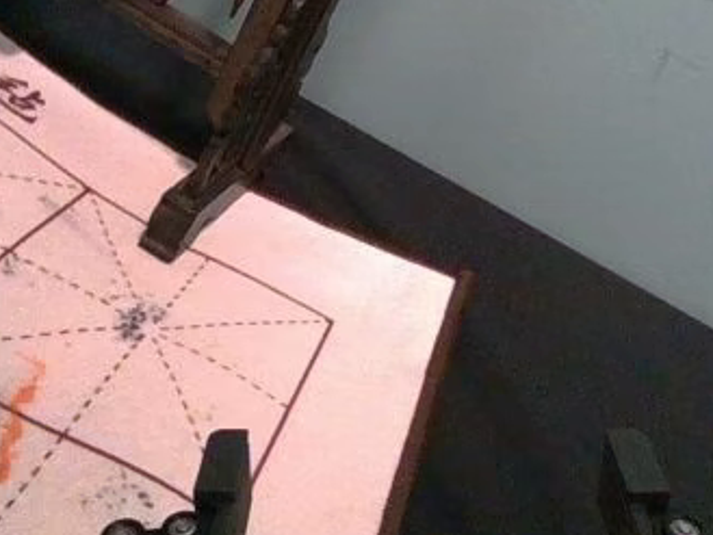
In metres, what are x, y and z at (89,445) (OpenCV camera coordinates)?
(-0.070, 0.047, 0.233)

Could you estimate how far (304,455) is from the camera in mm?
263

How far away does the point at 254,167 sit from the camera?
1.120ft

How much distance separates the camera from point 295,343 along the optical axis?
11.68 inches

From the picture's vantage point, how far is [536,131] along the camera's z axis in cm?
43.2

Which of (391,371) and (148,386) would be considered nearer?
(148,386)

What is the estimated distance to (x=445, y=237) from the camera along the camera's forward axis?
0.400 m

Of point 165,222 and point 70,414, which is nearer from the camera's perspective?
point 70,414

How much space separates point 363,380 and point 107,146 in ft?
0.446

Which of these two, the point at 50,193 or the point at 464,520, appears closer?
the point at 464,520

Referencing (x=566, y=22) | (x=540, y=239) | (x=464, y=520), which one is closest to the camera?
(x=464, y=520)

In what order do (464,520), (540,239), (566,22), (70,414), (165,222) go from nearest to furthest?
(70,414)
(464,520)
(165,222)
(566,22)
(540,239)

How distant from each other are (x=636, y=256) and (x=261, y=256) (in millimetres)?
225

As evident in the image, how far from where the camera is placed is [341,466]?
26.6cm

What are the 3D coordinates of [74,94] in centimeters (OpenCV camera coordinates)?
(-11.4, -7.1, 34.5)

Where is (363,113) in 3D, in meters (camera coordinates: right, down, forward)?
(0.004, -0.082, 0.446)

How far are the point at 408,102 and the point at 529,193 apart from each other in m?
0.080

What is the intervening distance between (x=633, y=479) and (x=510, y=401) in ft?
0.585

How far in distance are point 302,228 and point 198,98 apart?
0.300 ft

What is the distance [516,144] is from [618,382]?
134 mm

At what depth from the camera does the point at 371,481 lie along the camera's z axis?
0.875 feet

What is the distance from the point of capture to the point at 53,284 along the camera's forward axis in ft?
0.877

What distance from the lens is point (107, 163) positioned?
325 mm
